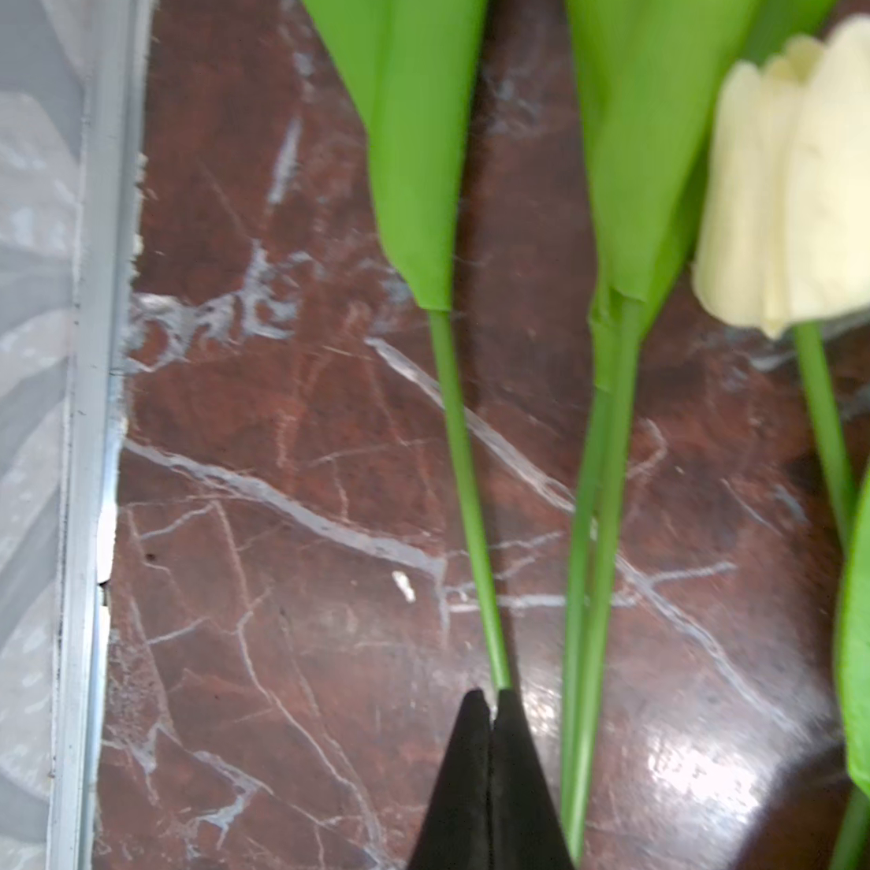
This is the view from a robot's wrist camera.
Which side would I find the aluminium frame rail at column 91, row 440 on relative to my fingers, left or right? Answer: left
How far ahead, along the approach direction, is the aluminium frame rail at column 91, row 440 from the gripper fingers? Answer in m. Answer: 0.140 metres
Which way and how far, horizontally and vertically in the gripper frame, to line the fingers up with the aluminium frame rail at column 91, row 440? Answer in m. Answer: 0.170 metres to the left and 0.021 metres down
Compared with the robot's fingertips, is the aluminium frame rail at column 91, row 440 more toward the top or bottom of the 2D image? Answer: top
